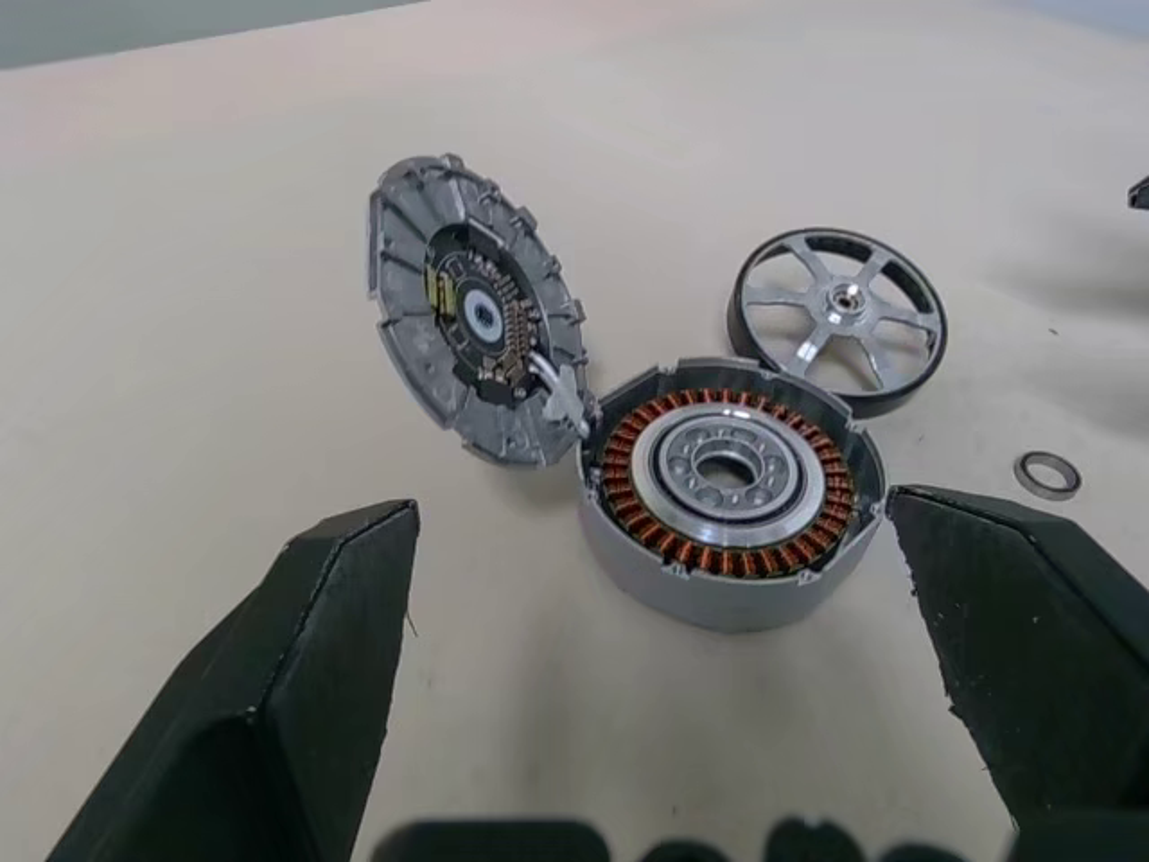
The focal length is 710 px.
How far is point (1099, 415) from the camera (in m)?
0.26
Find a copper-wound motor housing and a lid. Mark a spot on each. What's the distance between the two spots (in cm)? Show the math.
Copper-wound motor housing: at (744, 557), depth ~ 19.1 cm
Lid: at (480, 324), depth ~ 19.5 cm
Offset across the image ~ 9.7 cm
Depth offset = 19.5 - 19.1 = 0.4 cm
Straight-line distance = sqrt(offset across the image**2 + depth offset**2) = sqrt(9.7**2 + 0.4**2) = 9.7 cm
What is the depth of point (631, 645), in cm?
19.4
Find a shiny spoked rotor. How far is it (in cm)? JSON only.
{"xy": [844, 306], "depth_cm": 26.2}
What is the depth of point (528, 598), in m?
0.20
